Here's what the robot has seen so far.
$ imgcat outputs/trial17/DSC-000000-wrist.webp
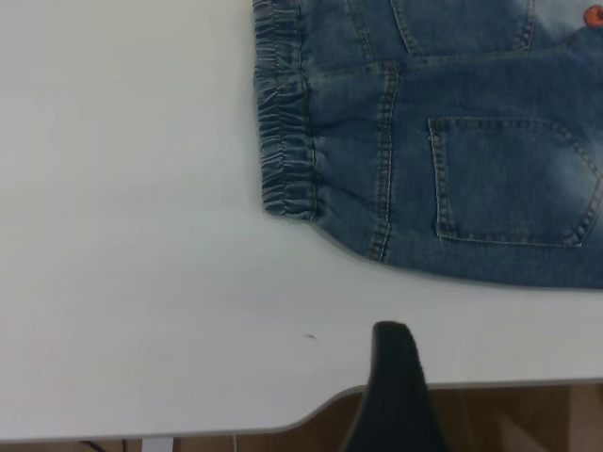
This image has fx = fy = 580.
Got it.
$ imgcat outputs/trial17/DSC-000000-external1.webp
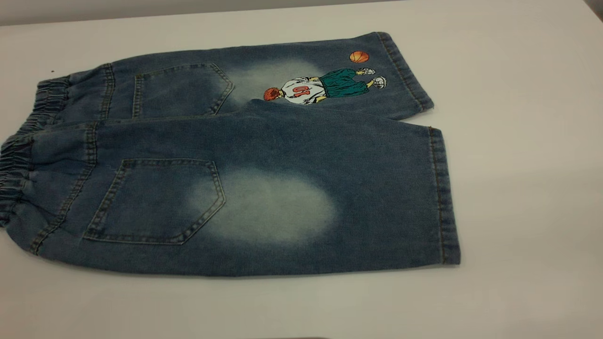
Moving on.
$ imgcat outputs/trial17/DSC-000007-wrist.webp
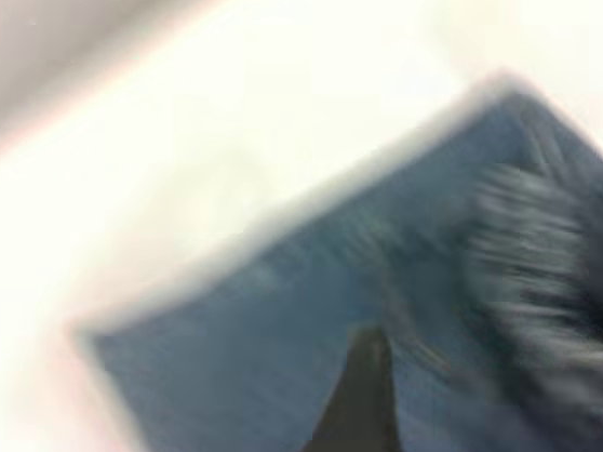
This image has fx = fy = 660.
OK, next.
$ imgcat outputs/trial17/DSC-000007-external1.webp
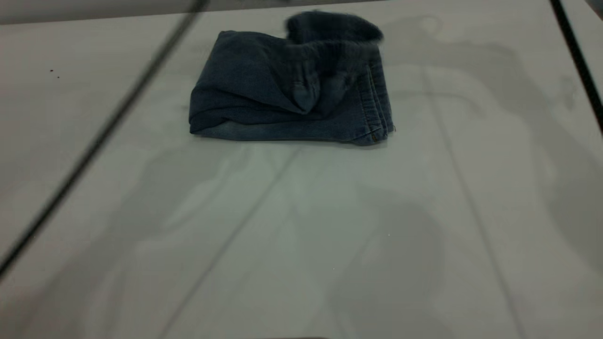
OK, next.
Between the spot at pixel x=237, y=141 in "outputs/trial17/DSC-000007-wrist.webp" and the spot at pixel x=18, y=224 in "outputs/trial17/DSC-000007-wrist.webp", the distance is 6 inches.
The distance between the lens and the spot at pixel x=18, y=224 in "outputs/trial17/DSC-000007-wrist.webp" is 18 inches.
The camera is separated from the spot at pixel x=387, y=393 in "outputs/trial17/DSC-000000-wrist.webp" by 4 inches.
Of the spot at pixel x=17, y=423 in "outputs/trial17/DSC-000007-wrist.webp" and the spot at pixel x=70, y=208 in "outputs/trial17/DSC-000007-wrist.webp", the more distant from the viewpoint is the spot at pixel x=70, y=208 in "outputs/trial17/DSC-000007-wrist.webp".
